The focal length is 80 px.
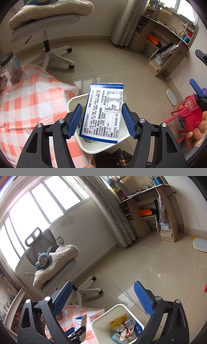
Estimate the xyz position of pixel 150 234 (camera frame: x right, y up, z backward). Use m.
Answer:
(0.821, 0.449, -1.175)

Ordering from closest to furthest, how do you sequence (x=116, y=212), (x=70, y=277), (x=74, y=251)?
1. (x=74, y=251)
2. (x=116, y=212)
3. (x=70, y=277)

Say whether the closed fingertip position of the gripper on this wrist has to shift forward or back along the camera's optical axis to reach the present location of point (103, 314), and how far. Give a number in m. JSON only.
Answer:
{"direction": "forward", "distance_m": 0.223}

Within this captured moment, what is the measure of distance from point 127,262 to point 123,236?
441 mm

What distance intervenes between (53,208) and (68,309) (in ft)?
4.881

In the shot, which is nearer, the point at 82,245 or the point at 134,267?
the point at 134,267

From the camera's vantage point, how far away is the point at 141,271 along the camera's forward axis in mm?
767

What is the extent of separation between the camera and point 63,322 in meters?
0.422

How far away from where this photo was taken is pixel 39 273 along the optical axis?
51.4 centimetres

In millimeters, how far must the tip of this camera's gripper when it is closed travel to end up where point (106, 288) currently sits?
813

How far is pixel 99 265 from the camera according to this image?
140.0 centimetres

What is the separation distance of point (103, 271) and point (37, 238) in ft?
3.661

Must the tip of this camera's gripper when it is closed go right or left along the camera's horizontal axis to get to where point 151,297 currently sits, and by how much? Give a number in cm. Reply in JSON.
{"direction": "right", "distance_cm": 5.2}

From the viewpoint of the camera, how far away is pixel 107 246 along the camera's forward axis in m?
1.445

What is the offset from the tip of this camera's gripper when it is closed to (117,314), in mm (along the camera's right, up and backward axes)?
(75, -267, -237)

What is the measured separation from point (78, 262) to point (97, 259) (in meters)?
0.341

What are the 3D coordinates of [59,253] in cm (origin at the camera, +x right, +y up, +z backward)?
(-35.9, 6.0, -58.0)

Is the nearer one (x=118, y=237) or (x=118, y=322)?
(x=118, y=322)

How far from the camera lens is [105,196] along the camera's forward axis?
0.910 m

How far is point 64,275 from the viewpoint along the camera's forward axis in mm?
567

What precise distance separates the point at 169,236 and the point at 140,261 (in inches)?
21.23

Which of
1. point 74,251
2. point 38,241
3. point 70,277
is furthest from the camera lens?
point 70,277

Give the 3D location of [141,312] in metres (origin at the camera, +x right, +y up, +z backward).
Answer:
(0.285, -0.397, -0.461)

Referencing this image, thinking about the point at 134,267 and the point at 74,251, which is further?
the point at 134,267

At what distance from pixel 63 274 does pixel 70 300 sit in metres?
0.526

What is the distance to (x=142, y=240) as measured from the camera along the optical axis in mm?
1215

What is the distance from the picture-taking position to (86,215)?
1.175 m
